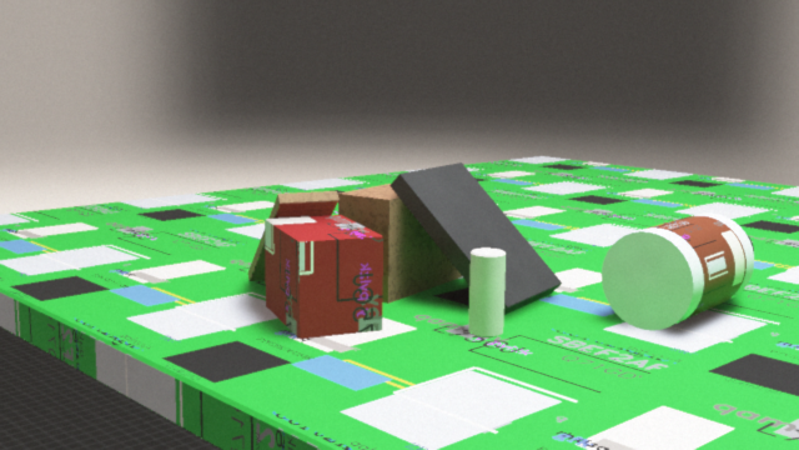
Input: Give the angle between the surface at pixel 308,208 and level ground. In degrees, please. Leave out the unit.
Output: 41
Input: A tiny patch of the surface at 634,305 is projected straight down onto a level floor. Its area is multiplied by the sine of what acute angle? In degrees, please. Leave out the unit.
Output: 0
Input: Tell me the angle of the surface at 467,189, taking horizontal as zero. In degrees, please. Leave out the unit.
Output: 43
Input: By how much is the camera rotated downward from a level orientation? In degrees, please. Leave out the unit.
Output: 11
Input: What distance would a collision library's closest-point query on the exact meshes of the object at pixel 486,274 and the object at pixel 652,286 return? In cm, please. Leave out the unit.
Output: 7.3
